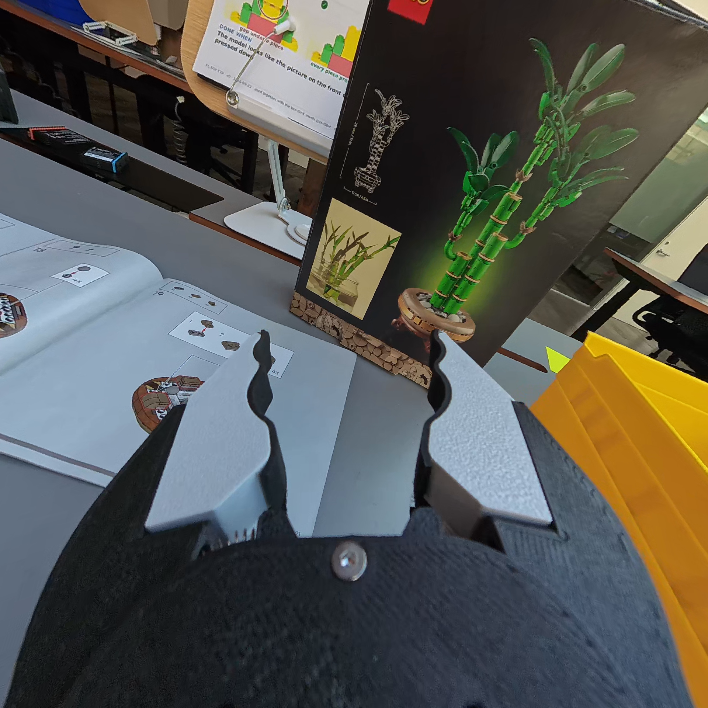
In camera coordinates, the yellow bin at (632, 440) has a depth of 21 centimetres.
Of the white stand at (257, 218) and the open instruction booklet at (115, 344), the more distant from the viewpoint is the white stand.
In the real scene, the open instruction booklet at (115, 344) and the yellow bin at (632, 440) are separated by 37 centimetres, point to point.
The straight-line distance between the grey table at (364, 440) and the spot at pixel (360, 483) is 3 centimetres.
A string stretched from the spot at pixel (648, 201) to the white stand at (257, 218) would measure 480 centimetres.
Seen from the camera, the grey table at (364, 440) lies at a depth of 22 centimetres.
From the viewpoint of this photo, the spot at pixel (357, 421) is 24 centimetres away.
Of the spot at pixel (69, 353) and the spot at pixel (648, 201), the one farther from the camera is the spot at pixel (648, 201).
